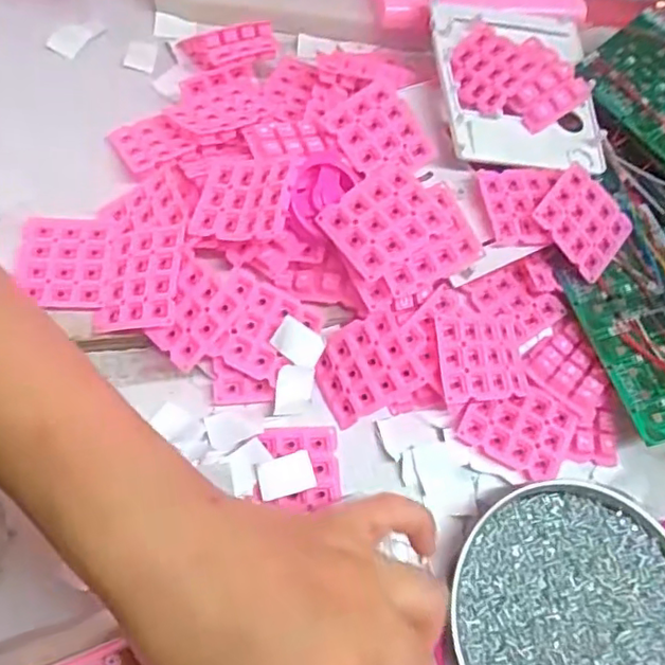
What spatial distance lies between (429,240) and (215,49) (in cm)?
20.6

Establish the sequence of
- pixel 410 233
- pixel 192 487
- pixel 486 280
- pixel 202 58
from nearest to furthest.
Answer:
pixel 192 487
pixel 410 233
pixel 486 280
pixel 202 58

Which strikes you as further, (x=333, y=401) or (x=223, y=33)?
(x=223, y=33)

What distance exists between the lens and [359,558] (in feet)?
0.82

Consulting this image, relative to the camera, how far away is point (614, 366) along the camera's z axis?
0.38m

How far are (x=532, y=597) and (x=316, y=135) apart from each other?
0.29 m

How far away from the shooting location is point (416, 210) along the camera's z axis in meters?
0.36

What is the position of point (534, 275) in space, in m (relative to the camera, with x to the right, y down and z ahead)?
(0.126, -0.035, 0.407)

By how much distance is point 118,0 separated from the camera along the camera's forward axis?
1.597ft

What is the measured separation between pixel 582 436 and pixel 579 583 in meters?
0.08

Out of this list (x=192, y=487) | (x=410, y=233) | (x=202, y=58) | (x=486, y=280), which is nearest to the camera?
(x=192, y=487)

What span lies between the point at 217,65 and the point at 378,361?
9.07 inches

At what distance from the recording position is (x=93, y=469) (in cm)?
22.4

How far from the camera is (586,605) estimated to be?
341 mm

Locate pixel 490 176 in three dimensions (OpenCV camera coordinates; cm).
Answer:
(9.8, -9.7, 40.2)

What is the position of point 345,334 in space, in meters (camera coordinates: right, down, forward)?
(0.008, 0.001, 0.373)

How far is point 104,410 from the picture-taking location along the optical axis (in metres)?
0.24

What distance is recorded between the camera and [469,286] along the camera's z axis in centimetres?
40.2

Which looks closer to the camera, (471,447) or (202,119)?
(471,447)

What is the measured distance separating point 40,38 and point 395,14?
0.25 meters

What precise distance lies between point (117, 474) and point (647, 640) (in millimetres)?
279

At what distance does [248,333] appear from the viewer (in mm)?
366

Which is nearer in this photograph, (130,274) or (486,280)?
(130,274)
